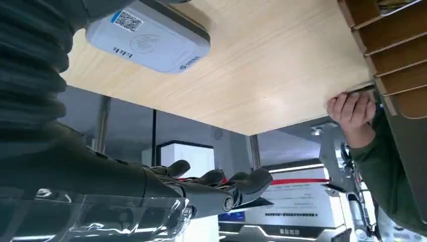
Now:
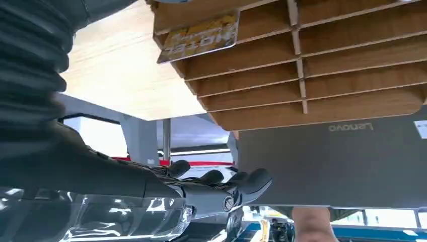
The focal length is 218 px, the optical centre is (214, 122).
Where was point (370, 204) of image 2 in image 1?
out of view
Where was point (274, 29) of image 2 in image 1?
out of view
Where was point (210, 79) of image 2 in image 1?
[393, 49]
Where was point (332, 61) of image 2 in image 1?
out of view
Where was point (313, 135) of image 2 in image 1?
out of view
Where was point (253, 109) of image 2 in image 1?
out of view
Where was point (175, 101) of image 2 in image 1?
[284, 109]
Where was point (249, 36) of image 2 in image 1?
out of view
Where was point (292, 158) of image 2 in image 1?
out of view
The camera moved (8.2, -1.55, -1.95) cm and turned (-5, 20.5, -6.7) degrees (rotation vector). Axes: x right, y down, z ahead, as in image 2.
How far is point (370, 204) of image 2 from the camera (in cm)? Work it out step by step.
Match in image 1: out of view, so can't triangulate
Depth by eye ≈ 27.3 cm
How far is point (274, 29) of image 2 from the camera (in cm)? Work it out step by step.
Match in image 1: out of view, so can't triangulate
Depth by eye ≈ 15.1 cm
